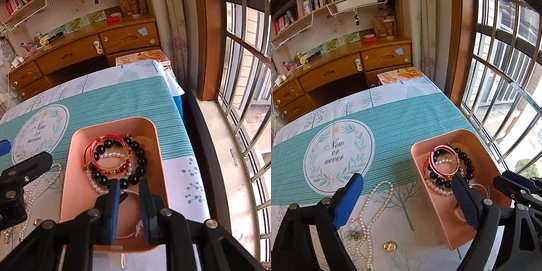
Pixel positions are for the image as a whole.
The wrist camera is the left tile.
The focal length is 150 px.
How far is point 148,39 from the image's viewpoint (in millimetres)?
751

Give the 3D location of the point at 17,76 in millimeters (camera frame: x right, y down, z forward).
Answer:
(-911, -484, 836)

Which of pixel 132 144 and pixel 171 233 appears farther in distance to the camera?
pixel 132 144

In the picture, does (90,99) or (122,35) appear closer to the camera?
(90,99)

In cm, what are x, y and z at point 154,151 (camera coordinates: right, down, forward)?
(2.8, 2.3, 21.6)

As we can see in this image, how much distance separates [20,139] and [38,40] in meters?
1.27

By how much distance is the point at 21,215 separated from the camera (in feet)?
0.20

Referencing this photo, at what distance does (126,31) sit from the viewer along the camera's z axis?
2.330 feet

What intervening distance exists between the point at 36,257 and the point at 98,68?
104.9 centimetres

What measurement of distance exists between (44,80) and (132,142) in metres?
1.06

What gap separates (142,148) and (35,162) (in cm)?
15.6

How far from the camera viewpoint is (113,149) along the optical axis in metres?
0.24

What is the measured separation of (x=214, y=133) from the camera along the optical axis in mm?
637

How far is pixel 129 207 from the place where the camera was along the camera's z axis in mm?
181

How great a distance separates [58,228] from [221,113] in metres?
0.82

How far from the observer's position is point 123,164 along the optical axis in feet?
0.68

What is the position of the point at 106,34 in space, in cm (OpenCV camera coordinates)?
(-15.9, -59.0, 71.8)

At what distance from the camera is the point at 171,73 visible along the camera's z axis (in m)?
0.64

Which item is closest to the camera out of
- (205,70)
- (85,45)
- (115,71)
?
(115,71)

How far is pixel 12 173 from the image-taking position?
3.08 inches

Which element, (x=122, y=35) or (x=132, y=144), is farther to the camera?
(x=122, y=35)

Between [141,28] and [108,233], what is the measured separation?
91.3 centimetres

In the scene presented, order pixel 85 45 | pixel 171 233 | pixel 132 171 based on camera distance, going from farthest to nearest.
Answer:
pixel 85 45 > pixel 132 171 > pixel 171 233
